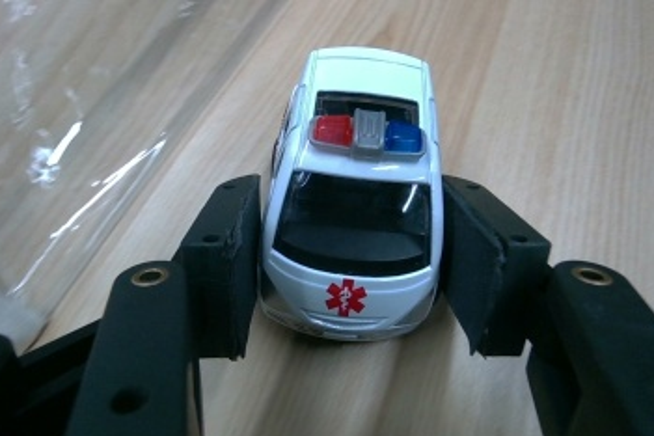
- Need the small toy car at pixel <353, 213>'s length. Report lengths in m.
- 0.071m
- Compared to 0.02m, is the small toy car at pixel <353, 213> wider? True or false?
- true
